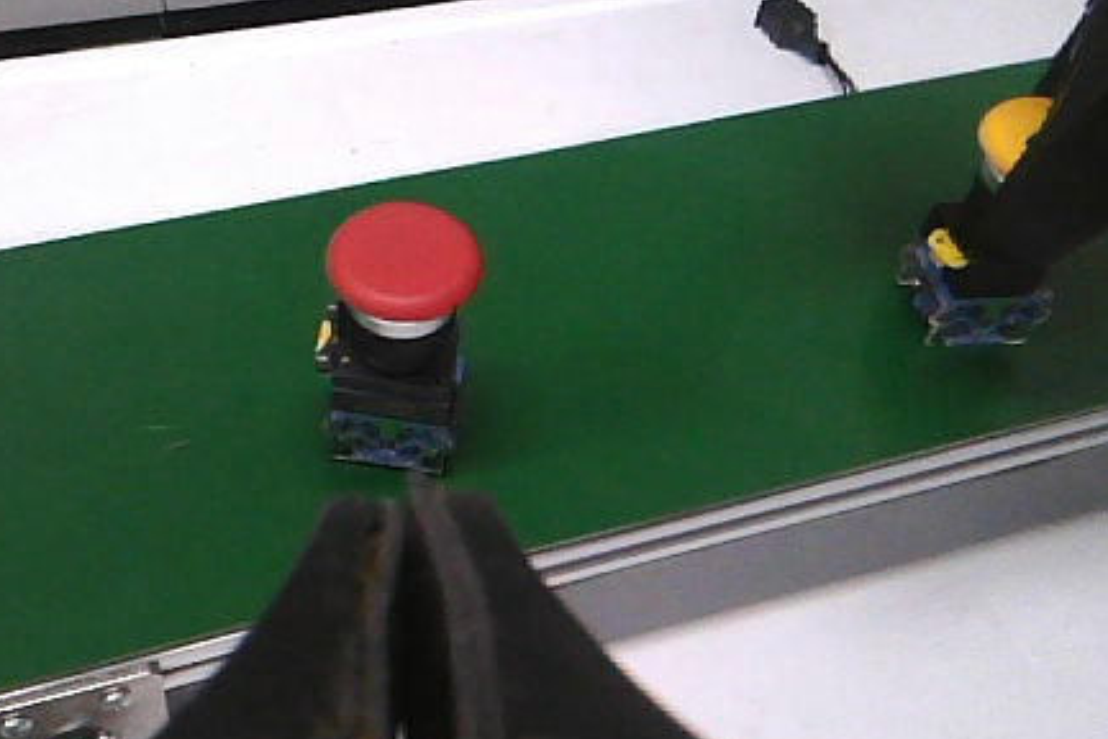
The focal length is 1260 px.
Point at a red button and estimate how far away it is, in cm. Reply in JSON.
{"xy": [403, 257], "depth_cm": 30.4}
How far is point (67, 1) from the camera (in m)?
0.571
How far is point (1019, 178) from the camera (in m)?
0.338
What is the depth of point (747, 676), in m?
0.406
